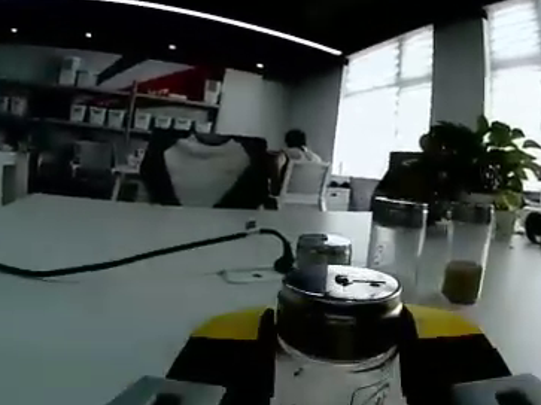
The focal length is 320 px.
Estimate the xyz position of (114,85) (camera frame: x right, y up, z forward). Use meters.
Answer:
(-2.602, 1.738, 4.342)

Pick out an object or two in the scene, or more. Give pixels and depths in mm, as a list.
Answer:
- seasoning bottle [334, 389]: 88 mm

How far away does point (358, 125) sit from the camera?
3782 millimetres

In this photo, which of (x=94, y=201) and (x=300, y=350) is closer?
(x=300, y=350)

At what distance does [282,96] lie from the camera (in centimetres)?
525.1

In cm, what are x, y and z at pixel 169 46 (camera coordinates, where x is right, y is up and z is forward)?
(-177.7, 243.6, 450.5)

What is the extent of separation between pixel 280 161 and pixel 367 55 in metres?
2.202

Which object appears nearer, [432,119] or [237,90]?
[432,119]

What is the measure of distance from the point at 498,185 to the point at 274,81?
4973 millimetres

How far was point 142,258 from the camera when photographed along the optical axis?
32.8cm

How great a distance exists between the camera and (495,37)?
6.427ft

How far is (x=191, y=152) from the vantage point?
1.084 meters

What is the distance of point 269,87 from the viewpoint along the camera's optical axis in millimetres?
5159

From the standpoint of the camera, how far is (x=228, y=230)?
2.252 feet

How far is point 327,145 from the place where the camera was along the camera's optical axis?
4.387 metres

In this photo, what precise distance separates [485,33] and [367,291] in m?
3.054

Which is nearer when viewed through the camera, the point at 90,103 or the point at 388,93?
the point at 388,93

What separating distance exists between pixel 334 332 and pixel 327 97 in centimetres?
470.5
